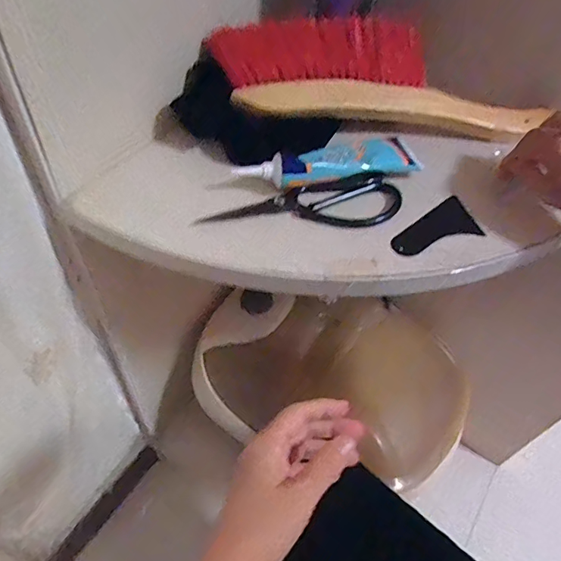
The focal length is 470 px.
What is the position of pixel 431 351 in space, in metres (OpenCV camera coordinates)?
(0.262, 0.124, 0.823)

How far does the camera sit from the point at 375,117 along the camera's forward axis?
50.5 centimetres

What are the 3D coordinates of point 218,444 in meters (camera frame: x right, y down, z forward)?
(-0.121, 0.319, 0.916)

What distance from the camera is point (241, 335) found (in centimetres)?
75.7

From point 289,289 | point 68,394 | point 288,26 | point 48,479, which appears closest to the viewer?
point 289,289

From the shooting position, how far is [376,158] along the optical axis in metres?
0.458

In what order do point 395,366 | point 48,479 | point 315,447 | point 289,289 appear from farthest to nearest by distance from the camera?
1. point 395,366
2. point 48,479
3. point 289,289
4. point 315,447

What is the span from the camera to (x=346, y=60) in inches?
19.39

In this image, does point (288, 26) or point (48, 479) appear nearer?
point (288, 26)

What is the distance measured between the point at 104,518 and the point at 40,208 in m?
0.679

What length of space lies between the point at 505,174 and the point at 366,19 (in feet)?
0.688

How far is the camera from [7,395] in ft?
1.739

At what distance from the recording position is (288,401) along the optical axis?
772 millimetres

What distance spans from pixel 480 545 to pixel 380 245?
773 millimetres

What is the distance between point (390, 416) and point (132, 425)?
45.5 centimetres

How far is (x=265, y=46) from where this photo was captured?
47.7 centimetres

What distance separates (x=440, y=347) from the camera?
821 millimetres

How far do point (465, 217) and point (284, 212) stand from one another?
17.2 centimetres

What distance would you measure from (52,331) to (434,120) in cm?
47.4

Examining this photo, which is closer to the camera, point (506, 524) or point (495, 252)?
point (495, 252)

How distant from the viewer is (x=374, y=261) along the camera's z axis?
0.410m

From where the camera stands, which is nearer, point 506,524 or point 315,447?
point 315,447

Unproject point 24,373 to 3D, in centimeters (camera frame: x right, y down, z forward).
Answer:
(-28.9, 10.5, 53.1)
